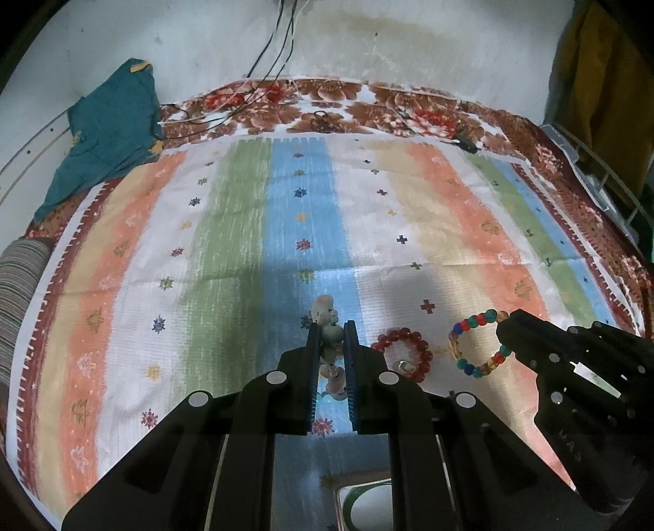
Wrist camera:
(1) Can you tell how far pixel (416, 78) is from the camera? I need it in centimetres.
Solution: Roughly 68.6 centimetres.
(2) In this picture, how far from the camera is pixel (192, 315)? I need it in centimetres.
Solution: Roughly 26.1 centimetres.
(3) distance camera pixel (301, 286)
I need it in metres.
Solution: Roughly 0.300 metres.
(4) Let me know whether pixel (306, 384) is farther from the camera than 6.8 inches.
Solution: No.
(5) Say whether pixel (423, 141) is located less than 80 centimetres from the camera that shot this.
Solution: Yes.
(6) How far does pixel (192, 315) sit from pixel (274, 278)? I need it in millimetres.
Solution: Roughly 112 millimetres.
